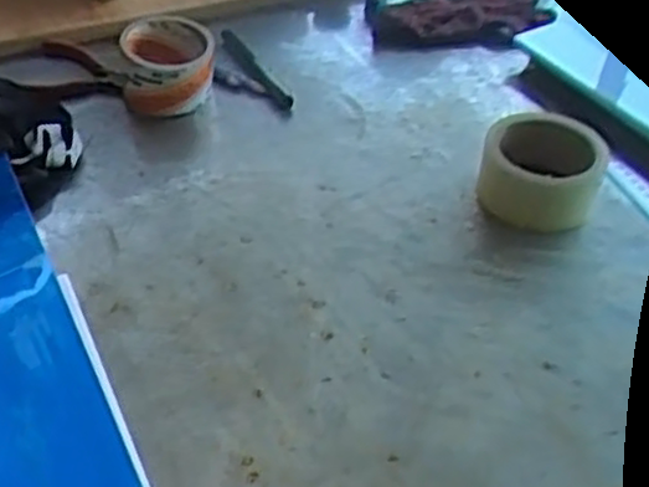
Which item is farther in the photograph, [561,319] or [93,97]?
[93,97]

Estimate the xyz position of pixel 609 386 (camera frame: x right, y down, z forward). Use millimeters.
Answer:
(187, 94, 591)

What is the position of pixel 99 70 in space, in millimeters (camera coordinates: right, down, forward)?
(-216, -167, 845)

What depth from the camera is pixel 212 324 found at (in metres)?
0.624

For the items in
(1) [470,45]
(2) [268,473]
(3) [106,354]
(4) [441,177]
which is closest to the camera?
(2) [268,473]

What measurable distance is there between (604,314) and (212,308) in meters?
0.280

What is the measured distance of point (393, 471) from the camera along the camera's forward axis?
542mm

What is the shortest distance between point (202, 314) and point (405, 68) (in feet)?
1.170

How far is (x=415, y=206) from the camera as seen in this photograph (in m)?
0.718

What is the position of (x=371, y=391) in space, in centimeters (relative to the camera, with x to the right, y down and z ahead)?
(3.1, 9.8, 58.7)

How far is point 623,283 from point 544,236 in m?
0.068

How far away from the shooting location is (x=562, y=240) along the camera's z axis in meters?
0.695

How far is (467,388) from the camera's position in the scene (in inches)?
23.31

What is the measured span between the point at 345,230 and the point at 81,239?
209 mm

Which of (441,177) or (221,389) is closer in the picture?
(221,389)

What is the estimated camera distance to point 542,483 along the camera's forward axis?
53.8 cm

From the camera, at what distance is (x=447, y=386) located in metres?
0.590

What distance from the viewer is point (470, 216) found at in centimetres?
71.3

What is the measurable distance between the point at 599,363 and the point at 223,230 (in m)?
0.293

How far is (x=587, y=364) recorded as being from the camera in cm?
60.7

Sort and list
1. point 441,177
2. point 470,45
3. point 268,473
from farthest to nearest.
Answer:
point 470,45, point 441,177, point 268,473

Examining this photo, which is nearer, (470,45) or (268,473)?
(268,473)

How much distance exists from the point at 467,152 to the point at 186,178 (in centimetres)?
24.3
